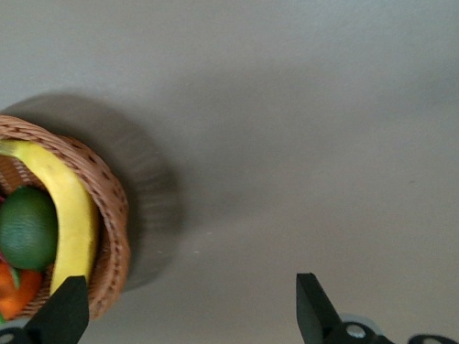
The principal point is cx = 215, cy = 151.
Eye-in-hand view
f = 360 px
Q: Give the vector from the gripper fingertips to the banana in inches, in the camera frame with x right, y up, z backward.
A: (-4.9, 0.2, -7.1)
